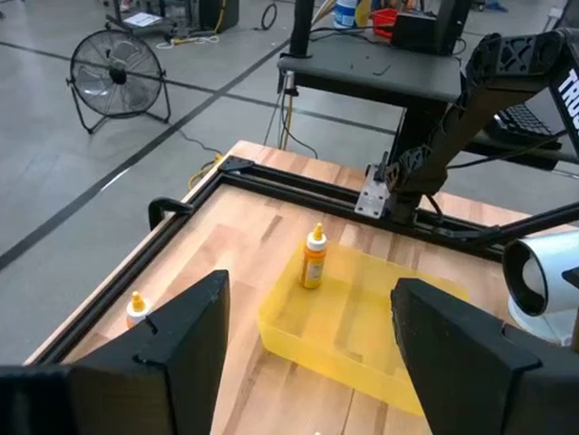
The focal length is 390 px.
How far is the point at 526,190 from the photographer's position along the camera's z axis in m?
2.48

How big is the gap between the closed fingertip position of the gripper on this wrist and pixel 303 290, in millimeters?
514

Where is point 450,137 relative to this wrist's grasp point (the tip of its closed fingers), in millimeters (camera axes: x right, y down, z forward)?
(209, -128, 421)

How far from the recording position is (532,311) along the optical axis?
0.55 m

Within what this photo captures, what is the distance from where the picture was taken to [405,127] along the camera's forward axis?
992mm

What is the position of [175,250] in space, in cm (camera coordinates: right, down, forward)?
(-19.3, 5.6, 65.5)

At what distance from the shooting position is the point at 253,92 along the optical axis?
3.29 metres

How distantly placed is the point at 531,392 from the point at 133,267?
616 millimetres

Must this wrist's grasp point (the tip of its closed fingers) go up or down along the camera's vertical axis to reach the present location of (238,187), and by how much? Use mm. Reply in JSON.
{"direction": "up", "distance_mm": 81}

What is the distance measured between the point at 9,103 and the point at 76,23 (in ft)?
6.62

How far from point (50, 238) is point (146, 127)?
114.6 centimetres

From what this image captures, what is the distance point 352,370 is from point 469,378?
1.408 ft

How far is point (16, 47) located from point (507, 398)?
4.70m

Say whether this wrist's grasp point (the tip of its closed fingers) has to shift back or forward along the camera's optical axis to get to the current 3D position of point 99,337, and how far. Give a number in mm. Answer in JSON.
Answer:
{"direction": "forward", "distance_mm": 410}

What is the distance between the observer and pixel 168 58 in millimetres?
3728

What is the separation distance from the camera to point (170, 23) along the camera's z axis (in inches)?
163.50

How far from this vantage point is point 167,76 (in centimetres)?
340.5

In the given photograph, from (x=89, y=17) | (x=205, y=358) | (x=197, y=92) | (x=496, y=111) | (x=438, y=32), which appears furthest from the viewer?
(x=89, y=17)

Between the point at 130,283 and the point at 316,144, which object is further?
the point at 316,144

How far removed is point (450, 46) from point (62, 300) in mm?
1675

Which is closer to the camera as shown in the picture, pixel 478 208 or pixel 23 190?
pixel 478 208

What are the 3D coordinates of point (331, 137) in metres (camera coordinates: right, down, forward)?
(0.289, -0.561, 2.750)

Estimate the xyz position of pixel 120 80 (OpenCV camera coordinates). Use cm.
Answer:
(-113.2, -91.3, 257.2)

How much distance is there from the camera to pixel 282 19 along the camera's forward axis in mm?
5018

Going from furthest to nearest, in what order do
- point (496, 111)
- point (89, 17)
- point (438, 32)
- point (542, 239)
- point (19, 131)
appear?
point (89, 17) → point (19, 131) → point (438, 32) → point (542, 239) → point (496, 111)

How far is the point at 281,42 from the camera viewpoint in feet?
14.35

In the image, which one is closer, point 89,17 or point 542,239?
point 542,239
